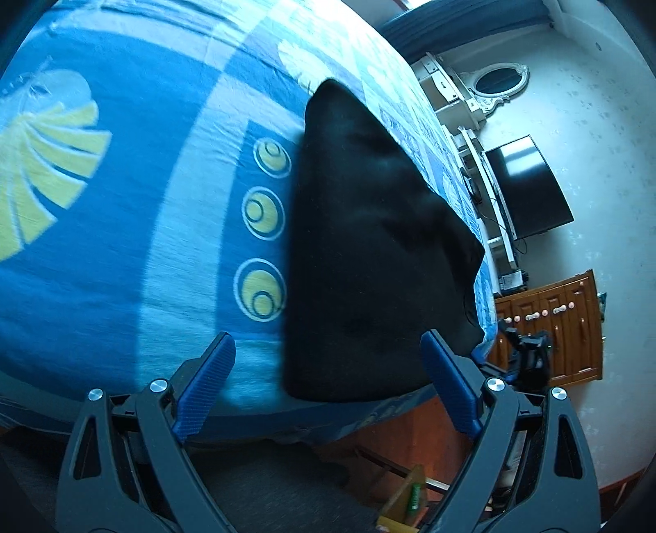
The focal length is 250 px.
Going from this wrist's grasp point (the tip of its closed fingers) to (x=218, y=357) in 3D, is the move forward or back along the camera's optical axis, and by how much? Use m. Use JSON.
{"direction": "back", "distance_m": 0.037}

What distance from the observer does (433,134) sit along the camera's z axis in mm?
720

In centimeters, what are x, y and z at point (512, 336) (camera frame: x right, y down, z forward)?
(25.0, 9.8, 26.5)

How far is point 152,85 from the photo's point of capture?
10.8 cm

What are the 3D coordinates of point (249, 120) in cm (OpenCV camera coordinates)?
(-6.1, -11.2, 16.6)

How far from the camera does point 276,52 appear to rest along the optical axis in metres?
0.218

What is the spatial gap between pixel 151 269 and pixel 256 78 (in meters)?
0.197

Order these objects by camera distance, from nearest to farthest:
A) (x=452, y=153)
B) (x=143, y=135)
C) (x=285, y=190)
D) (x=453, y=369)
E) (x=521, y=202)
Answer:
(x=453, y=369) → (x=143, y=135) → (x=285, y=190) → (x=452, y=153) → (x=521, y=202)

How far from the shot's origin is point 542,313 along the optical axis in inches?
42.35

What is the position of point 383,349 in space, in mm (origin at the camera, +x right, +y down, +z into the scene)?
(36, 55, 154)

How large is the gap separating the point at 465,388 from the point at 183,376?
3.94 inches

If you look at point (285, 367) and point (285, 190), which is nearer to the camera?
point (285, 367)

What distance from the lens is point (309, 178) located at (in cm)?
16.3

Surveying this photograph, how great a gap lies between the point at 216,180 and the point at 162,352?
0.332 feet

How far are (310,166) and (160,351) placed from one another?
5.74 inches

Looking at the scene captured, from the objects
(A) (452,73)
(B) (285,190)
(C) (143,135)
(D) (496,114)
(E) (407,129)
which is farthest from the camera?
(A) (452,73)

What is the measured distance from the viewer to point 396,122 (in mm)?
439

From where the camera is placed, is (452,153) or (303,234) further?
(452,153)

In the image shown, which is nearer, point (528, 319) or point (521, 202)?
point (528, 319)

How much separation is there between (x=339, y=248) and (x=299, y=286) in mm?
33

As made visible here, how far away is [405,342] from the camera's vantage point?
16.7cm

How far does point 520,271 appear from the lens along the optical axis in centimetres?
140.0

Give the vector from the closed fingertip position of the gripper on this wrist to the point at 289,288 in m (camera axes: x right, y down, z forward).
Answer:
(-0.023, -0.020, 0.021)

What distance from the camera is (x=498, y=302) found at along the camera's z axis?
4.351 feet

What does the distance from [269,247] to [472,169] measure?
7.437 feet

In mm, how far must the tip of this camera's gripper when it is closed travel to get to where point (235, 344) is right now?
49

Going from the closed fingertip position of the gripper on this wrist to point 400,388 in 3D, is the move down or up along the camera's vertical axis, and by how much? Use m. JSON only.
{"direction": "down", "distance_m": 0.049}
